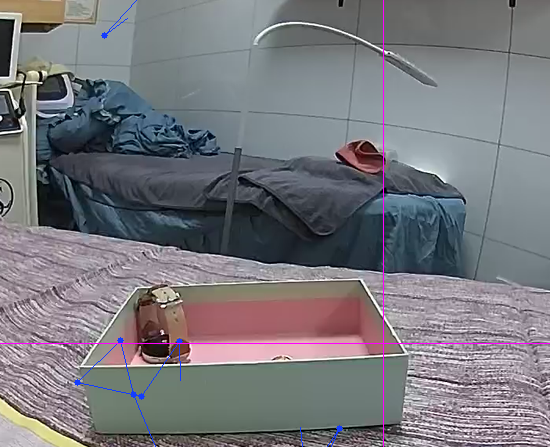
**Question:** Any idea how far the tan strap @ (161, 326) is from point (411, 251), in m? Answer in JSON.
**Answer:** {"value_m": 0.83}

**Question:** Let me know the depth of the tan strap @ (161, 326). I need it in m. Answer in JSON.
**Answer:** {"value_m": 0.36}

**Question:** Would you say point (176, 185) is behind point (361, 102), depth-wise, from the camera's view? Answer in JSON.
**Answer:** {"value": false}

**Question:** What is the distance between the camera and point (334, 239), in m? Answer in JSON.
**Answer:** {"value_m": 1.02}

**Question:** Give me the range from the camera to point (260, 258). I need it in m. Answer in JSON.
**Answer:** {"value_m": 1.07}

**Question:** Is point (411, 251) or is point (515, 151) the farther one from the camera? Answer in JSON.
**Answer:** {"value": "point (515, 151)"}

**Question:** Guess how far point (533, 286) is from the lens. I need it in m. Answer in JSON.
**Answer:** {"value_m": 1.32}

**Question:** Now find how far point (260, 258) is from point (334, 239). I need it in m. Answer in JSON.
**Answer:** {"value_m": 0.17}

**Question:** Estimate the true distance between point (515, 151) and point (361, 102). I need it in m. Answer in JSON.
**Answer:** {"value_m": 0.61}

